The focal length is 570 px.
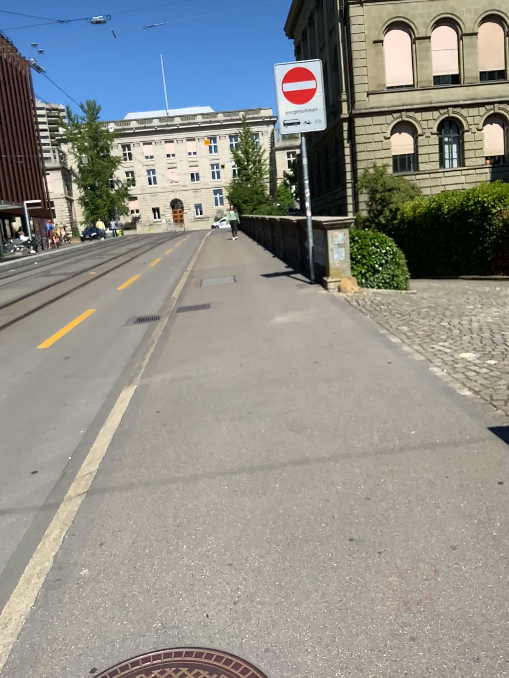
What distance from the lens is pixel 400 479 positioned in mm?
2773

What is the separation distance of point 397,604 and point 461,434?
59.5 inches

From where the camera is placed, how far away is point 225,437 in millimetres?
3525

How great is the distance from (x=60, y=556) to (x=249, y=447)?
1212 millimetres

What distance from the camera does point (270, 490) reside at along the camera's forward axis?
2.81 metres

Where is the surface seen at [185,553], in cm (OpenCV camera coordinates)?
(-29, 91, 238)

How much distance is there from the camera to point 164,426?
3803 millimetres

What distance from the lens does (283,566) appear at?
2211 millimetres

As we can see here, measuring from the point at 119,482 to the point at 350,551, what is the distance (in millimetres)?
1387

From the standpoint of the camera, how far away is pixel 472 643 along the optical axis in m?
1.75

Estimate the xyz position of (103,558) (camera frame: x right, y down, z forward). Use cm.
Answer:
(-65, 94, 241)

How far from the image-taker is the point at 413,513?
8.06ft

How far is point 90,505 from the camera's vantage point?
9.41 feet

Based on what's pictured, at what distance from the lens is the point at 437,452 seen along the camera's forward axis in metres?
3.04

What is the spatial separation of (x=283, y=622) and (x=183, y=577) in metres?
0.49

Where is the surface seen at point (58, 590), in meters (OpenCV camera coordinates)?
(-0.78, 1.01, 2.25)
